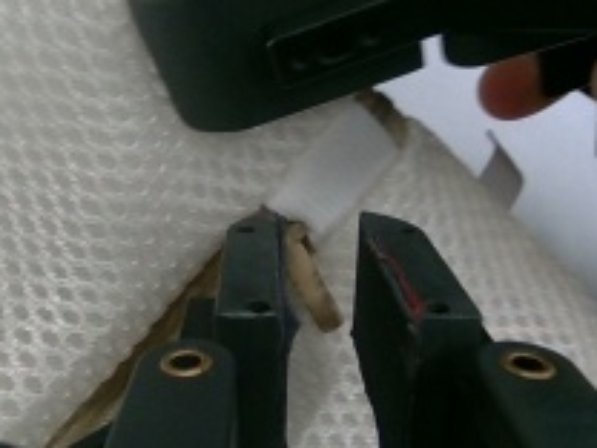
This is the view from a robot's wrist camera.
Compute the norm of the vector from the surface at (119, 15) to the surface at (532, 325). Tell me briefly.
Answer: Estimated: 11.4 cm.
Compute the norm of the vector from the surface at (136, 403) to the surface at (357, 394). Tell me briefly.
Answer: Estimated: 6.1 cm.
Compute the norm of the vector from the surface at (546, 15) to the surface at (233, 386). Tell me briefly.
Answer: Estimated: 7.8 cm.
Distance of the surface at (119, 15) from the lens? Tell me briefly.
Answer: It's 12.3 cm away.
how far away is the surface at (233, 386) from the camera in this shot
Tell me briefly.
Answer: Maybe 6.8 cm.
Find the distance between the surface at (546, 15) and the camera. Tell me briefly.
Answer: The surface at (546, 15) sits about 10.4 cm away.
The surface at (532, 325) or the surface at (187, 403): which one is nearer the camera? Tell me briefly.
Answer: The surface at (187, 403) is closer.
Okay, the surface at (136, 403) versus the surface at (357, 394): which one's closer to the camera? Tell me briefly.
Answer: The surface at (136, 403), it seems.
